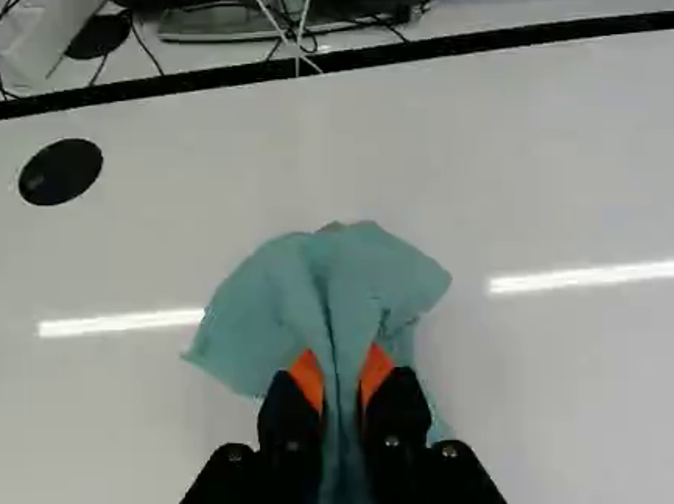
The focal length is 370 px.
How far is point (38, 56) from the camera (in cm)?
43.2
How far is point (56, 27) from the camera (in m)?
0.443
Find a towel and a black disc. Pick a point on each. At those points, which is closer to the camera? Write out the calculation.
Towel: pixel (340, 288), depth ≈ 16.6 cm
Black disc: pixel (67, 167), depth ≈ 39.3 cm
Comparison: 16.6 < 39.3
Closer to the camera: towel
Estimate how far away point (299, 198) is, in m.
0.359
